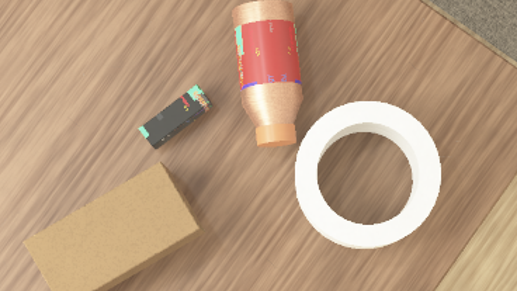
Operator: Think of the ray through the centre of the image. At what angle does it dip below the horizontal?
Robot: 82 degrees
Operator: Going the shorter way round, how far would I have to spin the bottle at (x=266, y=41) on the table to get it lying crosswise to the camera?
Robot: 84 degrees
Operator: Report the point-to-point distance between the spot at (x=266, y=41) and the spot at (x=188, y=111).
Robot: 8.1 cm
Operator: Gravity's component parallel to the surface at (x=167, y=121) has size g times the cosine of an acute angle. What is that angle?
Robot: 89 degrees
